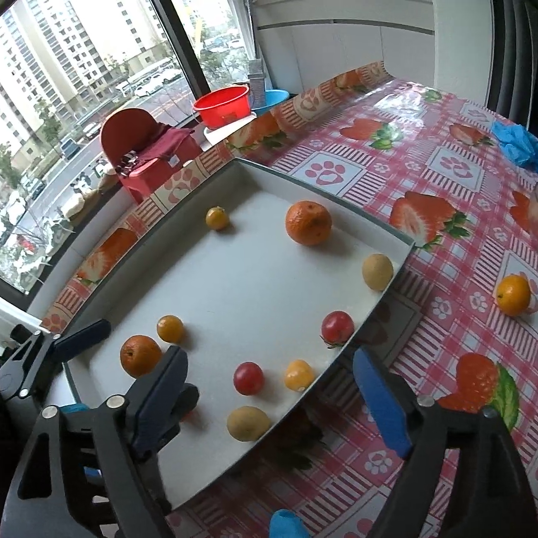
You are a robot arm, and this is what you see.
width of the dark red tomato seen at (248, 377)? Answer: 0.022 m
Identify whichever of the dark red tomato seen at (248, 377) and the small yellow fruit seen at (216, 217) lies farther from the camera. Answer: the small yellow fruit
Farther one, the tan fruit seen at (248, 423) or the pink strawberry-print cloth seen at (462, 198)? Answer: the pink strawberry-print cloth
